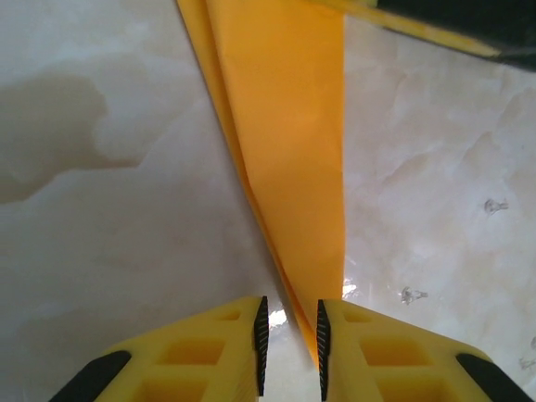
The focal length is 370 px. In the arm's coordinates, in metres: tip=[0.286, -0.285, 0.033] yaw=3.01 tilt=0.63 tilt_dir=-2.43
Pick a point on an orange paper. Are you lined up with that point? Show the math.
Orange paper: at (269, 47)
Spot straight below the gripper: (265, 294)
Error right in the picture ≈ -0.001 m
Error up in the picture ≈ 0.074 m
Picture right, in the arm's axes = (cos(yaw), sin(yaw)) = (cos(3.01), sin(3.01)) = (-0.991, 0.131)
Picture up, in the arm's axes = (-sin(yaw), cos(yaw)) = (-0.131, -0.991)
Move = error right × picture right + error up × picture up = -0.001 × (-0.991, 0.131) + 0.074 × (-0.131, -0.991) = (-0.009, -0.073) m
New position = tip + move = (0.286, -0.285) + (-0.009, -0.073) = (0.277, -0.358) m
Distance to move = √((-0.009)² + (-0.073)²) = 0.074 m
Lined up (within 0.02 m)? 0.074 ≥ 0.02, so no
